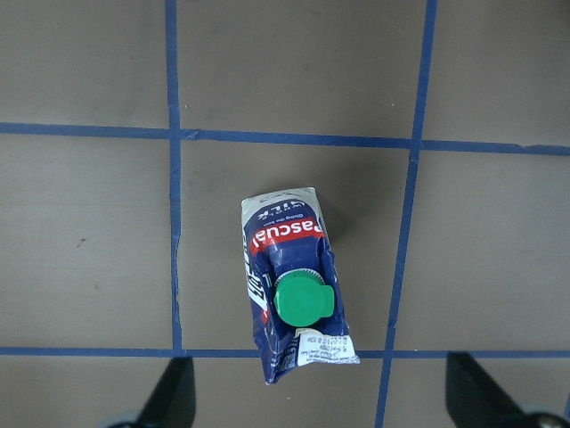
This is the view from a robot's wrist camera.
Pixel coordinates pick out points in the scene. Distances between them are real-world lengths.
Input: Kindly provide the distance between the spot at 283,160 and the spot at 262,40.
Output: Approximately 11.2 cm.
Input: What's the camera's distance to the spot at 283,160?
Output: 40.9 cm, roughly.
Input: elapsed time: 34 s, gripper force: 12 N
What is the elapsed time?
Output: 34 s
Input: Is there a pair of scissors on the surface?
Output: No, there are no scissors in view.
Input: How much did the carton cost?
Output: Can't tell from the photo.
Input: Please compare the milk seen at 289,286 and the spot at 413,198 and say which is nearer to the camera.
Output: Pretty sure it's the milk seen at 289,286.
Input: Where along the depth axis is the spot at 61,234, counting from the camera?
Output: Roughly 41.6 cm.
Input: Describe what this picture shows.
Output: A crumpled carton with a green screw cap lies on a greyish surface marked with a grid of blue lines, with dark gripper parts at the bottom edge.
